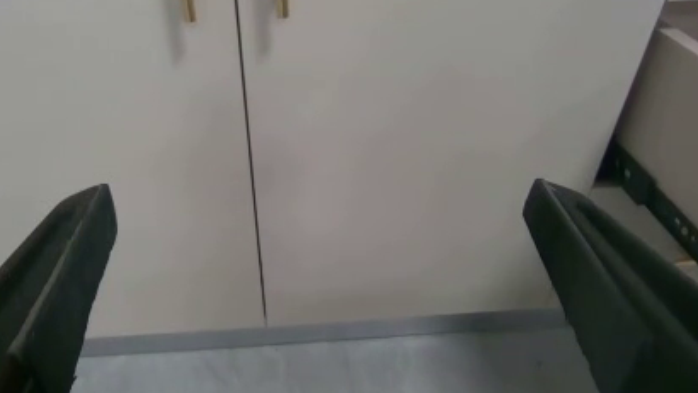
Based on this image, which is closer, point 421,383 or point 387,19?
point 387,19

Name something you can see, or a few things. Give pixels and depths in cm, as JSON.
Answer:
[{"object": "cabinet doors", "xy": [257, 116], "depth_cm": 59.1}]

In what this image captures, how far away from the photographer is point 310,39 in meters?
0.550

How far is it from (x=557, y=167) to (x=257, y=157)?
354 mm

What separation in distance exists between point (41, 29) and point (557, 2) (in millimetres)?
491

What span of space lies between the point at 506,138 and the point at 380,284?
25.9cm

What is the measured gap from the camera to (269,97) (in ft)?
1.902

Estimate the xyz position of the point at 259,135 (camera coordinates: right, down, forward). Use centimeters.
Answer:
(-9.9, -6.6, 60.4)

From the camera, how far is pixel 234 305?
2.484ft

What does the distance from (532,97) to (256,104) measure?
0.295 meters

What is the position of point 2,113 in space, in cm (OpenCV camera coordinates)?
(-35.5, -8.6, 53.5)

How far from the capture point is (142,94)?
0.552 metres

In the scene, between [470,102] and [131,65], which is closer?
[131,65]

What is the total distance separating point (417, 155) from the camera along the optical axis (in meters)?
0.653

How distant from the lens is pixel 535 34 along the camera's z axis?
587 millimetres

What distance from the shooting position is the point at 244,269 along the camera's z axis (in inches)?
28.34

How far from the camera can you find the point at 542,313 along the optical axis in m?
0.937

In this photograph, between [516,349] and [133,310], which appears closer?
[133,310]
